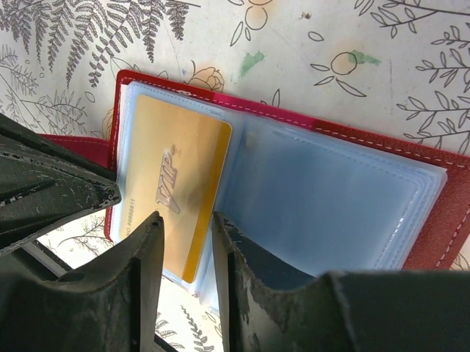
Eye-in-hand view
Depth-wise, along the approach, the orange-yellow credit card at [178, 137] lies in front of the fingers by 1.1 inches.
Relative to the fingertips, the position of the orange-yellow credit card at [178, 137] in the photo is higher.
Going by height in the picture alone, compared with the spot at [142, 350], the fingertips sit higher.
